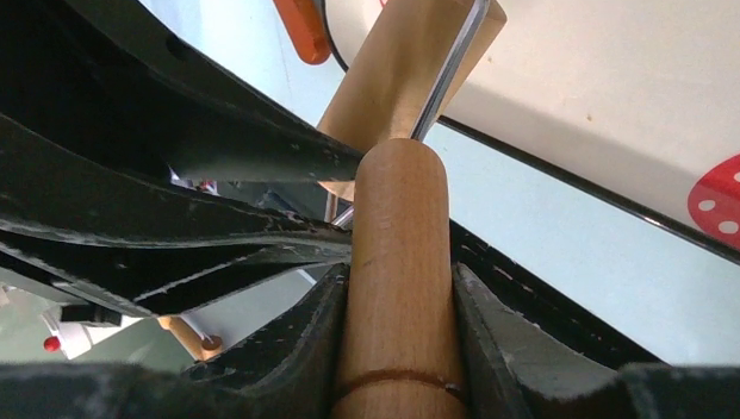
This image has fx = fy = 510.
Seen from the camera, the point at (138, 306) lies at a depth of 17.5 centimeters.
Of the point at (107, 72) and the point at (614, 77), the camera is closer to the point at (107, 72).
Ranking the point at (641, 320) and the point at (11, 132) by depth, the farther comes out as the point at (641, 320).
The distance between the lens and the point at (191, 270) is 17.6 centimeters.
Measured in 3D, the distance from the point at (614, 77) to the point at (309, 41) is 19.1 centimeters.
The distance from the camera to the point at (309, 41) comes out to 33.2 centimeters.
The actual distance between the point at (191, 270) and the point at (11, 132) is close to 7.5 centimeters.
